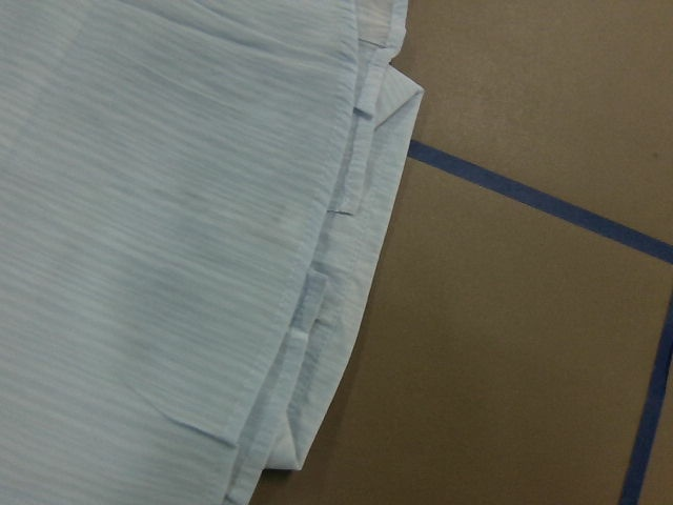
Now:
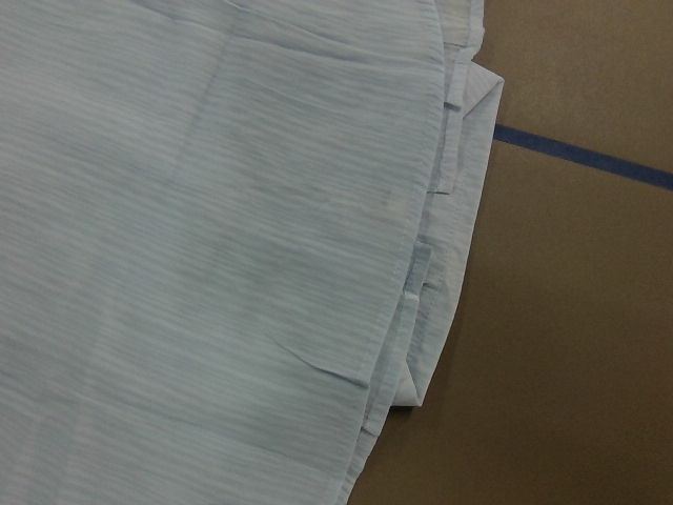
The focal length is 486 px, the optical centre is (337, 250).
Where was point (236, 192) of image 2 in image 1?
[89, 190]
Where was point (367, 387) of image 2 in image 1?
[235, 447]
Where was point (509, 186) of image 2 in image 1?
[421, 212]
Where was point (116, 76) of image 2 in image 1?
out of view
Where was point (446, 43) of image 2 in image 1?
[362, 40]
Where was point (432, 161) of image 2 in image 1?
[336, 175]
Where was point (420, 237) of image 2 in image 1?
[315, 263]
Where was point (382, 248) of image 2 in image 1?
[269, 274]
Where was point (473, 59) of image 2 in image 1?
[391, 62]
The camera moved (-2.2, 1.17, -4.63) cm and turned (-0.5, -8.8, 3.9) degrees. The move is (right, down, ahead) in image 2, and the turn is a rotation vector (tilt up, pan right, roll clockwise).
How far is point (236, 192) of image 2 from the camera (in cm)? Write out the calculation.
In image 1: (89, 190)
Lens distortion: small
With the camera's turn undone = (89, 190) rotated by (0.5, 8.8, -3.9) degrees = (173, 203)
Disparity in x = 173 - 236 = -63 px
Pixels from centre = 173 - 337 = -164 px
Depth = (focal length * move right - pixels from centre * move ahead) / disparity = (486 * (-2.2) - (-164) * (-4.63)) / (-63) = (-1069.2 - 759.32) / (-63) = -1828.52 / (-63) = 29.0 cm
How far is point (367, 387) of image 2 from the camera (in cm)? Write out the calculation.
In image 1: (235, 447)
Lens distortion: small
With the camera's turn undone = (235, 447) rotated by (0.5, 8.8, -3.9) degrees = (324, 442)
Disparity in y = 442 - 387 = 55 px
Pixels from centre = 442 - 250 = 192 px
Depth = (focal length * move down - pixels from centre * move ahead) / disparity = (486 * 1.17 - 192 * (-4.63)) / 55 = (568.62 - (-888.96)) / 55 = 1457.58 / 55 = 26.5 cm
